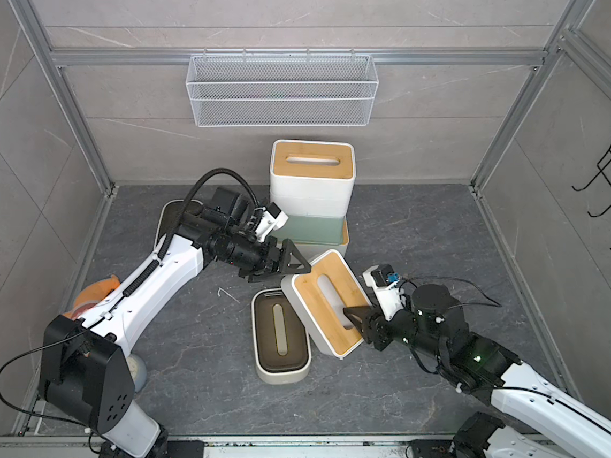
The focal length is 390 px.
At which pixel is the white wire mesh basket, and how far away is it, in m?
(241, 100), 1.008 m
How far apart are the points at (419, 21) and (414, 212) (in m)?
0.52
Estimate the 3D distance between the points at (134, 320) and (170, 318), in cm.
50.3
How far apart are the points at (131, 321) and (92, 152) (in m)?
0.83
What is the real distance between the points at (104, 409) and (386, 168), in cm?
104.7
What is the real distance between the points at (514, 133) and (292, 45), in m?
0.68
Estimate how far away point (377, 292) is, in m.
0.68
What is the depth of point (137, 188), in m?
1.23
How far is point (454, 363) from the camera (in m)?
0.58
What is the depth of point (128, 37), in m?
0.91
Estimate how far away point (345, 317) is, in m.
0.76
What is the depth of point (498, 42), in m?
0.93
